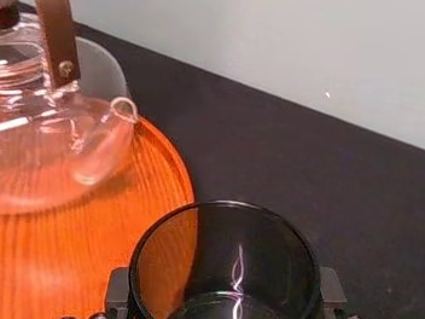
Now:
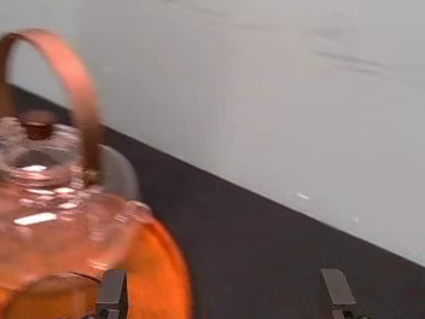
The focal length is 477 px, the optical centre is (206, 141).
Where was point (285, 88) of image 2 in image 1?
out of view
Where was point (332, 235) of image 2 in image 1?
[362, 137]
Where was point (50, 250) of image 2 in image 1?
[23, 164]
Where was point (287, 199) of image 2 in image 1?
[308, 100]
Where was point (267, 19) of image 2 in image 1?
out of view
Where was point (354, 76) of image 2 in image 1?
out of view
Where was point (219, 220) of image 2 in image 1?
[229, 126]
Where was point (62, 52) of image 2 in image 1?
out of view
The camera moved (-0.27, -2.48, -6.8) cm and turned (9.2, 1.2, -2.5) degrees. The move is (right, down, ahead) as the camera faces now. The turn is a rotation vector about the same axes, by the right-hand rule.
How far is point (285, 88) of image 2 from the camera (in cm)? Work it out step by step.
Same point in image 1: out of view, so can't triangulate
Estimated depth ≈ 46.0 cm
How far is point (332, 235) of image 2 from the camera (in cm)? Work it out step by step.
Same point in image 1: (362, 137)
Lens distortion: small
With the camera's turn undone = (362, 137) rotated by (-9.2, -1.2, 2.5) degrees = (351, 221)
Disparity in x = 351 - 332 = 19 px
Pixels from centre = 351 - 206 = 145 px
Depth = (focal length * move right - pixels from centre * move ahead) / disparity = (477 * (-0.27) - 145 * (-6.8)) / 19 = (-128.79 - (-986)) / 19 = 857.21 / 19 = 45.1 cm
